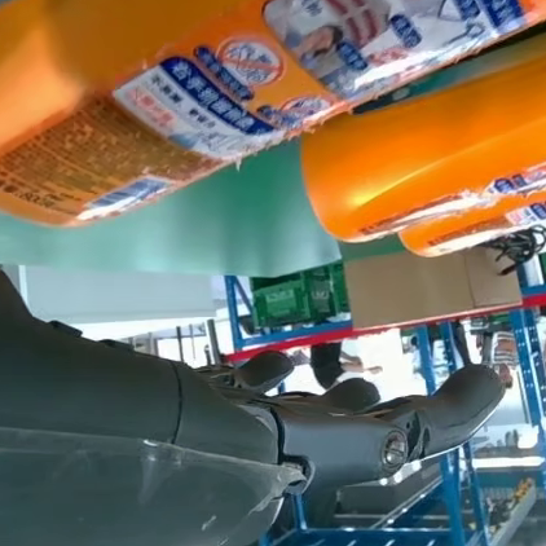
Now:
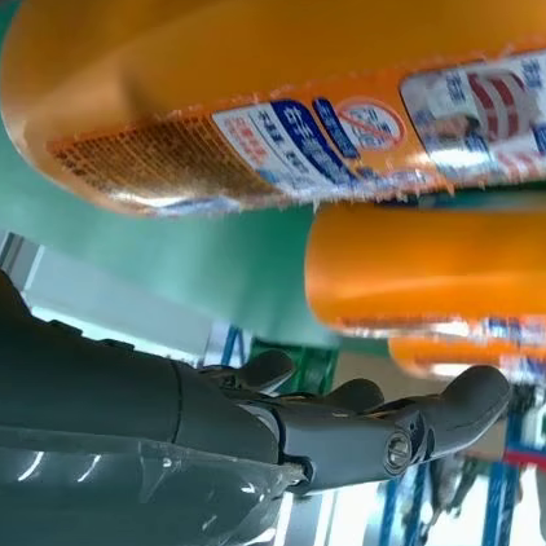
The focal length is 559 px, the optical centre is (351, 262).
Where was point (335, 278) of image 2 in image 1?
[340, 193]
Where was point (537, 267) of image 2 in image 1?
[525, 119]
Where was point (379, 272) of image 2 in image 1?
[380, 174]
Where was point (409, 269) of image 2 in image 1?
[407, 162]
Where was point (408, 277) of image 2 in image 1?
[408, 170]
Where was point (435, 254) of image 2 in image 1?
[427, 139]
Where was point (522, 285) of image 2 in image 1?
[515, 140]
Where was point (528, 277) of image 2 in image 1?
[519, 131]
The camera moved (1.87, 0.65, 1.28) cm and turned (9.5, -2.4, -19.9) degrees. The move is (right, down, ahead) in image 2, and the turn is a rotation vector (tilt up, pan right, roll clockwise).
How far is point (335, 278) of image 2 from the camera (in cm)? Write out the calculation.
Match in image 1: (340, 193)
Lens distortion: small
Corrected for the turn = (340, 193) rotated by (-9.5, 2.4, 19.9) degrees = (371, 289)
Shift in x = 371 - 335 = 36 px
Pixels from centre = 371 - 351 = 20 px
Depth = (focal length × move right - pixels from centre × move ahead) / shift = (559 × 1.87 - 20 × 1.28) / 36 = (1045.33 - 25.6) / 36 = 1019.73 / 36 = 28.3 cm
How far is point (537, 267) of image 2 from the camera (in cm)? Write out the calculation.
Match in image 1: (525, 119)
Lens distortion: small
Corrected for the turn = (525, 119) rotated by (-9.5, 2.4, 19.9) degrees = (570, 282)
Shift in x = 570 - 537 = 33 px
Pixels from centre = 570 - 351 = 219 px
Depth = (focal length × move right - pixels from centre × move ahead) / shift = (559 × 1.87 - 219 × 1.28) / 33 = (1045.33 - 280.32) / 33 = 765.01 / 33 = 23.2 cm
